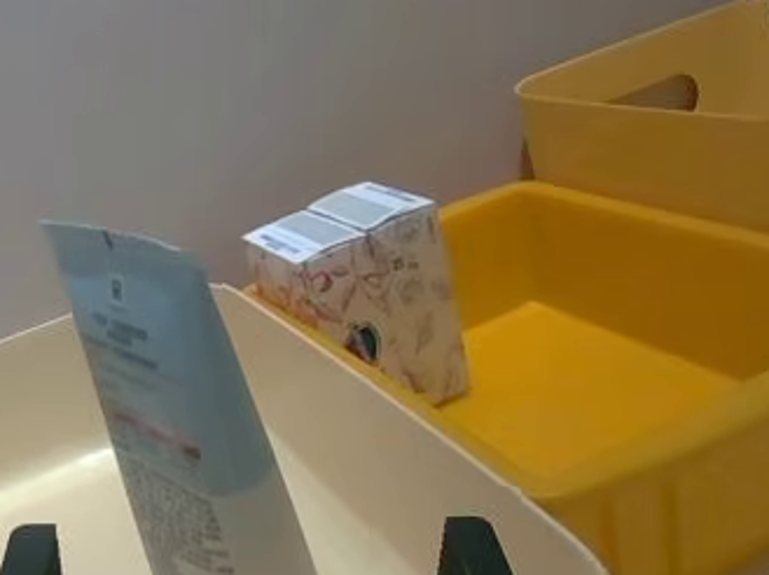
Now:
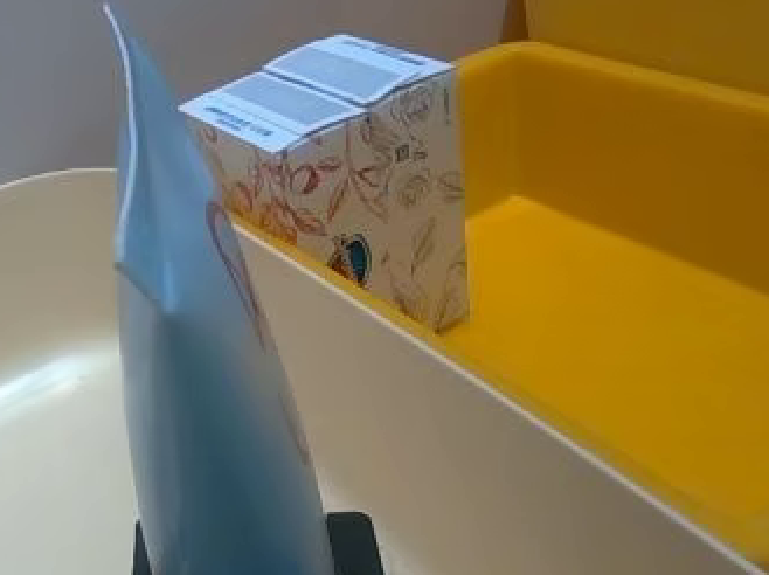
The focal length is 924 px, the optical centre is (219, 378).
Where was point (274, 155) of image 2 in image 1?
[298, 265]
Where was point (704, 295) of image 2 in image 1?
[663, 372]
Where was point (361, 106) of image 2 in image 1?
[363, 231]
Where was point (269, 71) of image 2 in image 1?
[310, 209]
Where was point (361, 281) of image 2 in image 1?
[372, 358]
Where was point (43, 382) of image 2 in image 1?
hidden
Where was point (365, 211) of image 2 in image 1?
[372, 306]
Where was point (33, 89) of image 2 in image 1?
[146, 227]
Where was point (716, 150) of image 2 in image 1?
[659, 258]
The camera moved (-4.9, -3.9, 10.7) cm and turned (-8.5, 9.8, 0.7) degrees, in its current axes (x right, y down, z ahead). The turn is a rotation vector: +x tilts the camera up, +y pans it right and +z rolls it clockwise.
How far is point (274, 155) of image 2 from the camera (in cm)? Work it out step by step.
Match in image 1: (298, 265)
Lens distortion: small
Without the rotation = (298, 265) rotated by (8.5, -9.8, -0.7) degrees = (137, 122)
Parallax in x = 137 - 274 = -137 px
Pixels from centre = 137 - 219 = -82 px
Depth = (focal length * move right - pixels from centre * move ahead) / parallax = (924 * (-4.9) - (-82) * 10.7) / (-137) = (-4527.6 - (-877.4)) / (-137) = -3650.2 / (-137) = 26.6 cm
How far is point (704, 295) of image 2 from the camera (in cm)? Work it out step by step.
Match in image 1: (663, 372)
Lens distortion: small
Without the rotation = (663, 372) rotated by (8.5, -9.8, -0.7) degrees = (484, 234)
Parallax in x = 484 - 704 = -220 px
Pixels from centre = 484 - 219 = 265 px
Depth = (focal length * move right - pixels from centre * move ahead) / parallax = (924 * (-4.9) - 265 * 10.7) / (-220) = (-4527.6 - 2835.5) / (-220) = -7363.1 / (-220) = 33.5 cm
